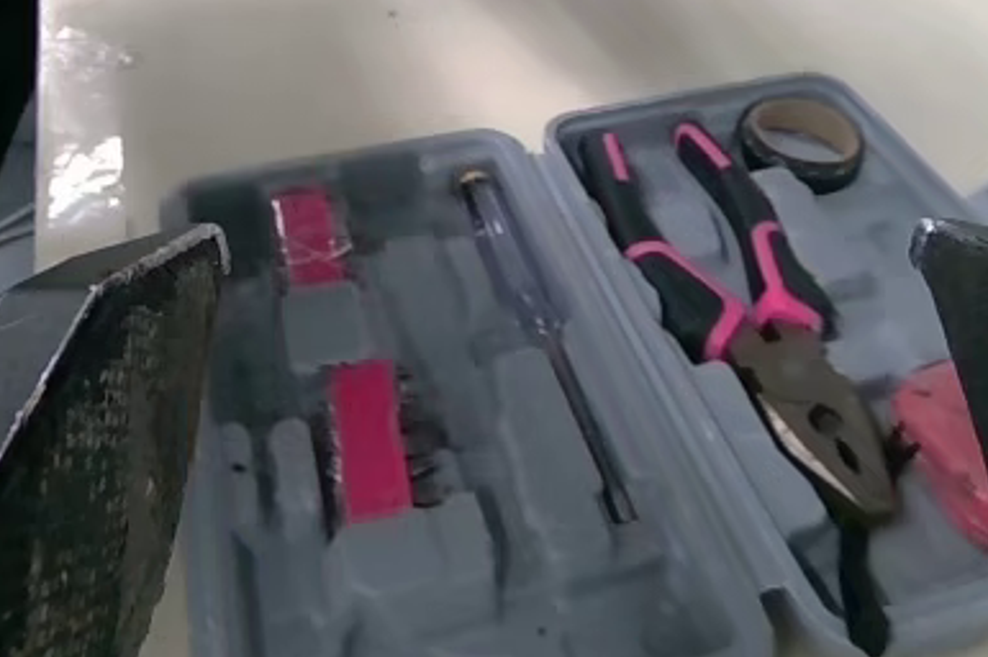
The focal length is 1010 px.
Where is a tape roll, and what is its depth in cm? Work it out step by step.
Position in the image: (786, 116)
Edge pixels: (742, 116), (861, 164)
Apparent span = sqrt((861 - 742)**2 + (164 - 116)**2) = 128 px
Physical span ~ 4.3 cm
Distance = focal length * physical span / apparent span = 1010 * 4.3 / 128 = 33.9 cm
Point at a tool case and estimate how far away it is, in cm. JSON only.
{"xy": [465, 645], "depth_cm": 22.1}
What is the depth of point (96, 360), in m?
0.07
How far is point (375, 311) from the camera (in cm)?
29.3
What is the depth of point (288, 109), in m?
0.39
